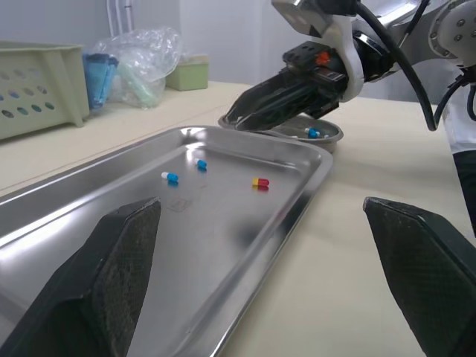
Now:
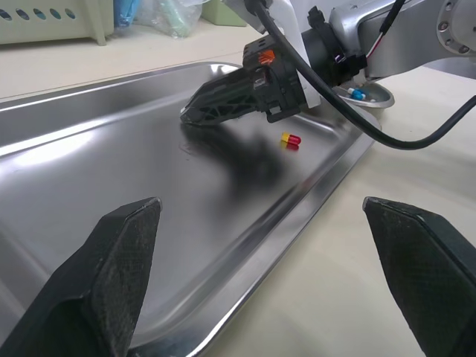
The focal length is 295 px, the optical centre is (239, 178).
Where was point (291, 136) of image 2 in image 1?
[260, 180]
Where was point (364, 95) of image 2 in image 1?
[318, 132]
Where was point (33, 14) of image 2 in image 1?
[17, 112]
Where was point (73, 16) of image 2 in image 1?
[52, 107]
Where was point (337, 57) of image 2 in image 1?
moved
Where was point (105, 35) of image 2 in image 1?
[82, 117]
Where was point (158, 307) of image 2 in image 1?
[168, 344]
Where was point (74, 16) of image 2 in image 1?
[53, 107]
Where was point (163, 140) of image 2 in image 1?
hidden
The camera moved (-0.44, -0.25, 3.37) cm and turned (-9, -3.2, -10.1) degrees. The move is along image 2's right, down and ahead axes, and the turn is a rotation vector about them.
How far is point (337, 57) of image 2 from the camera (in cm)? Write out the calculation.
Match in image 1: it moved, so can't triangulate
Depth by eye: about 20.0 cm
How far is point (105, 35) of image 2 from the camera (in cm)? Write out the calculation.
Match in image 1: (82, 117)
Lens distortion: small
Corrected for the turn = (82, 117) rotated by (9, 3.2, 10.1) degrees = (112, 43)
Disparity in y = 43 - 35 = 8 px, too small to triangulate
Depth by eye: about 41.0 cm
